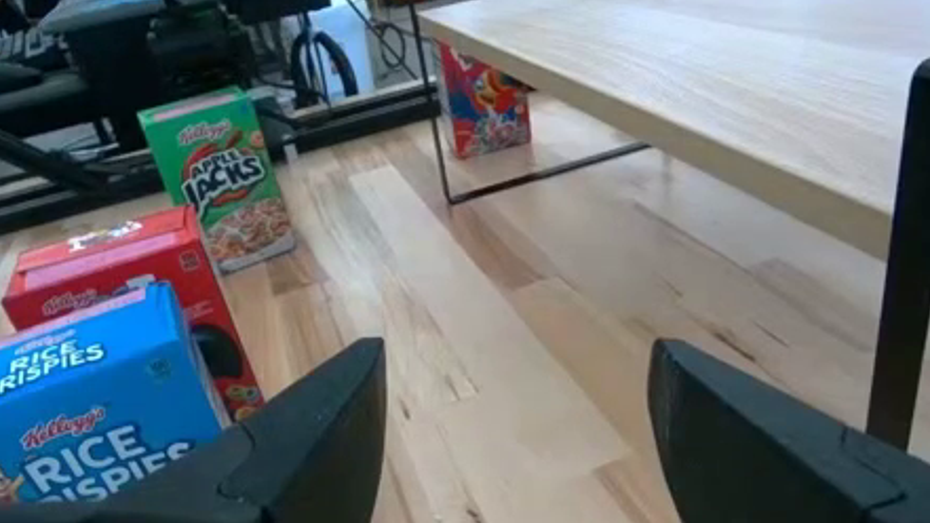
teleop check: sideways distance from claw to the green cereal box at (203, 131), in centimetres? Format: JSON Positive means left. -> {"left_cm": 18.6}
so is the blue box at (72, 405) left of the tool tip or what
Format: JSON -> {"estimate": true}
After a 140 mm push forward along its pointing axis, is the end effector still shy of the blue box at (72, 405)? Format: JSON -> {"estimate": false}
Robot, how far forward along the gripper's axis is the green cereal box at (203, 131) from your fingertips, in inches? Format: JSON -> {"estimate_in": 14.5}
